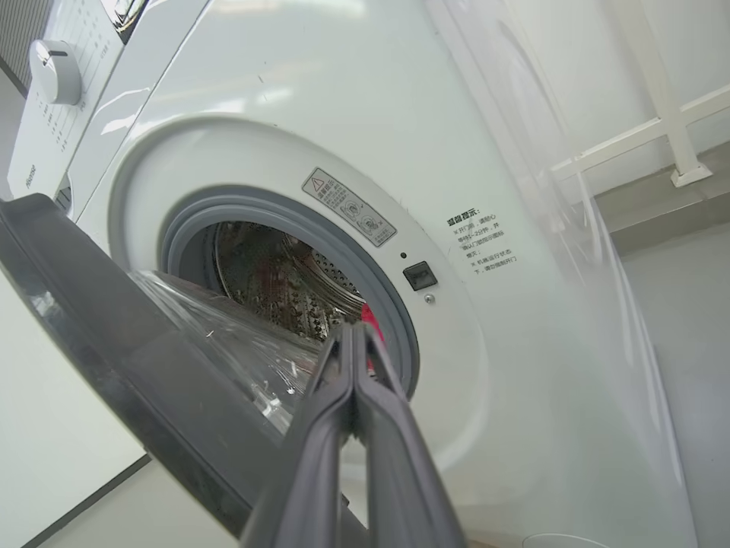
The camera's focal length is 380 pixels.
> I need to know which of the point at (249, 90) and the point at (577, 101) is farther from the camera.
The point at (577, 101)
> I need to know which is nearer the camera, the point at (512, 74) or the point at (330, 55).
The point at (330, 55)
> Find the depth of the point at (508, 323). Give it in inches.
Roughly 11.0 inches
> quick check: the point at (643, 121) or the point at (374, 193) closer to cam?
The point at (374, 193)
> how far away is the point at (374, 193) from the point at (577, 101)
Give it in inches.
Roughly 35.2 inches
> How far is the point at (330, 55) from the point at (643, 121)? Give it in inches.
Roughly 38.4 inches
